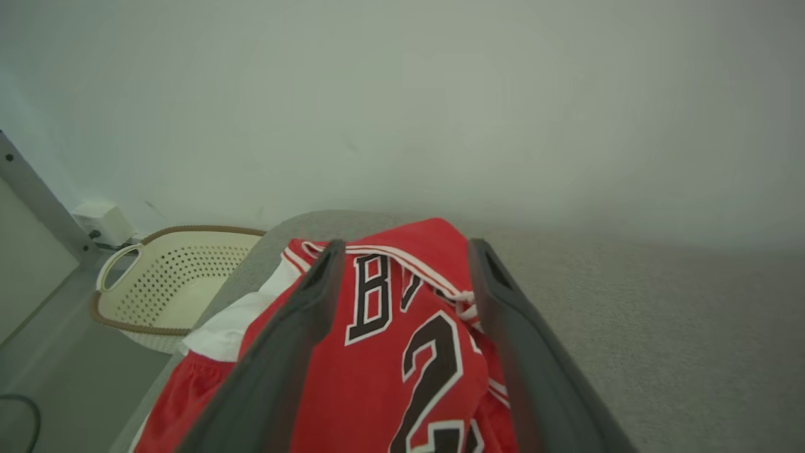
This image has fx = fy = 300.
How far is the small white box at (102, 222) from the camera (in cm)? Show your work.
Actual size ≈ 8.8 cm
Endpoints: (88, 235), (119, 208)
Size in the image = √((119 - 88)² + (235 - 208)²) = 41 px
Depth = focal length · actual size / size in the image = 300 · 8.8 / 41 = 64.4 cm
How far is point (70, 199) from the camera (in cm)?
59.9
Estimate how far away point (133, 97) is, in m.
0.456
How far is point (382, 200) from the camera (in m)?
0.505
